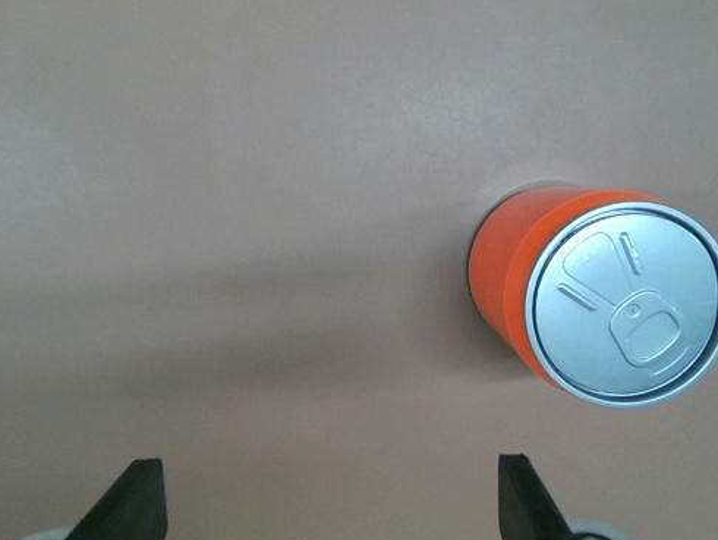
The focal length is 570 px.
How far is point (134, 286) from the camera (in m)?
0.646
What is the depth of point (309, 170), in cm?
62.4
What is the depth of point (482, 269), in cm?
55.9
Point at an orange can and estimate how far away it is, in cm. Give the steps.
Pixel: (605, 285)
Edge pixels: (553, 383), (647, 196)
Size in pixels = √((647 − 553)² + (383 − 196)²) = 209 px
Real size ≈ 16.1 cm
Depth = focal length × real size / size in pixels = 570 × 16.1 / 209 = 43.9 cm
